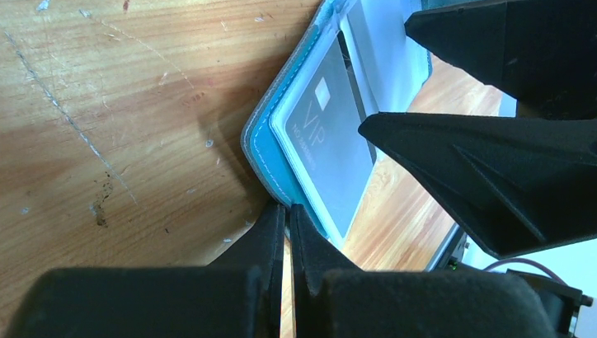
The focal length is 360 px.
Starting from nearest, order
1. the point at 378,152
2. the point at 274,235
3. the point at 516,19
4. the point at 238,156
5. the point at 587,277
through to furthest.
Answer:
the point at 274,235, the point at 238,156, the point at 516,19, the point at 378,152, the point at 587,277

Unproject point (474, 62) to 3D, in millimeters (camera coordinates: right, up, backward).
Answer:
(95, 58, -192)

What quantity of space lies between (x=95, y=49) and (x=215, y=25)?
0.037 metres

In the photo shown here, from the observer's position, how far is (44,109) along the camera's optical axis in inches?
3.01

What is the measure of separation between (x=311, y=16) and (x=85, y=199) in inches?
4.11

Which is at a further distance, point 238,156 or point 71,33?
point 238,156

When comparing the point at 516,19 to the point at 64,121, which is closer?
the point at 64,121

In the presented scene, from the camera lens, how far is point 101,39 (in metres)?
0.082

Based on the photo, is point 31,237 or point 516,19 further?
point 516,19

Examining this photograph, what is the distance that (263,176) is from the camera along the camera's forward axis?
12.4 centimetres

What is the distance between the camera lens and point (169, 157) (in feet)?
0.346

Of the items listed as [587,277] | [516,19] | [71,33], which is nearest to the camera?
[71,33]

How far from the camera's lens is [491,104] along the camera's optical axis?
493 mm

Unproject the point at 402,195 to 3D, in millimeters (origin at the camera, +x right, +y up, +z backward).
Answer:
(83, -21, -285)

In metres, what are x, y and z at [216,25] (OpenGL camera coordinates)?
(-0.025, 0.044, -0.107)

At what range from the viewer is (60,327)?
0.030 m

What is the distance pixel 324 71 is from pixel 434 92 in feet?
0.584

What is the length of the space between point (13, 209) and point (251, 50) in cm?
8.1

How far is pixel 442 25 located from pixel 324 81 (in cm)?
8.8

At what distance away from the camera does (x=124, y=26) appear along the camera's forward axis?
0.280 feet

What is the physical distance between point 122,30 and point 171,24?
0.047 ft

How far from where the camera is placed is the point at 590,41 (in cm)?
16.4

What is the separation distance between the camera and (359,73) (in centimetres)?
16.3
